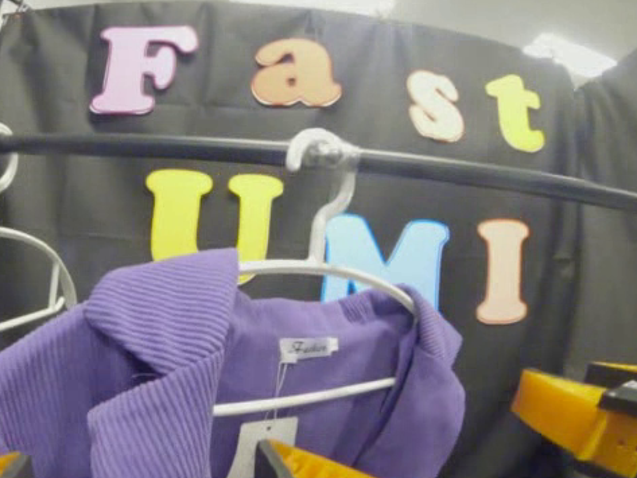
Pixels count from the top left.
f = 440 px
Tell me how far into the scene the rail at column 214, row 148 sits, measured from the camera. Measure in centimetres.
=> 29.4 cm
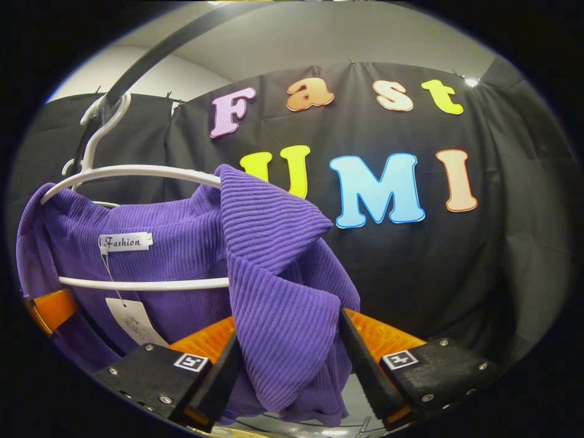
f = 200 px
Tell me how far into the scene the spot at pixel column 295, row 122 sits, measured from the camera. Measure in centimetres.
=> 79.5 cm
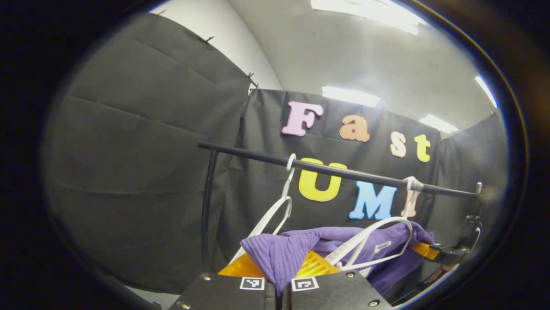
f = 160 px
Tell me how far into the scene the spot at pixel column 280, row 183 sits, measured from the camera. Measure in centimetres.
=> 102.6 cm
